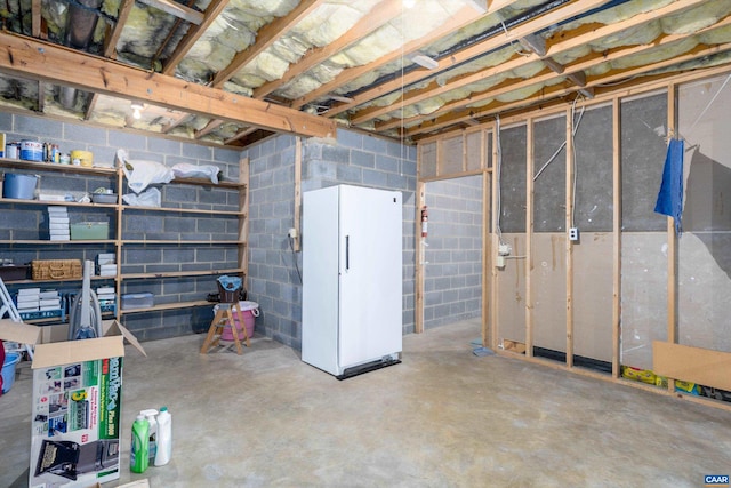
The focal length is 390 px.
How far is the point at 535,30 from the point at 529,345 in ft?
9.91

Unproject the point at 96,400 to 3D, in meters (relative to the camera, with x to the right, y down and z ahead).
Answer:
(-1.37, 0.79, 1.98)

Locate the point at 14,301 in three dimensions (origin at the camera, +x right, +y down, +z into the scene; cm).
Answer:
(-352, 57, 390)

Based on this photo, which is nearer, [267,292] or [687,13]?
[687,13]

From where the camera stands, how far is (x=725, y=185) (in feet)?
9.97

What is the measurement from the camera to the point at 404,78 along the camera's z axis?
335 centimetres

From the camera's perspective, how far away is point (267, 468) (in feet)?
7.29

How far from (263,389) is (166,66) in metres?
2.76

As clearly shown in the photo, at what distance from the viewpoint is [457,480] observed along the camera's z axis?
83.0 inches

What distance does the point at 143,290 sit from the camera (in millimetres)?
4840

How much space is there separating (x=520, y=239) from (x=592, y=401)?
5.75ft

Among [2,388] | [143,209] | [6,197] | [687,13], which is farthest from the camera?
[143,209]

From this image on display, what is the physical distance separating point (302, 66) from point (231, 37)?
21.6 inches

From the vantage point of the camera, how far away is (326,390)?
10.9 ft

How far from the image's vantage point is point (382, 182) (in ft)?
16.0

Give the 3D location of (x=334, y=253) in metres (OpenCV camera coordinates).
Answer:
(-0.30, 0.09, 3.66)

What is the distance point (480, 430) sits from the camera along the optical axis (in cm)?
265

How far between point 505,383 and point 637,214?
192 cm

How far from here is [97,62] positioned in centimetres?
293

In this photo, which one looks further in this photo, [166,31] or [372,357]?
[372,357]

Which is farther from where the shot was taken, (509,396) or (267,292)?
(267,292)

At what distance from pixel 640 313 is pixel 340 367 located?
8.94 feet

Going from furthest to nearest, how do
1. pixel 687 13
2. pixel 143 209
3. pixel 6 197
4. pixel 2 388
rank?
pixel 143 209
pixel 6 197
pixel 2 388
pixel 687 13
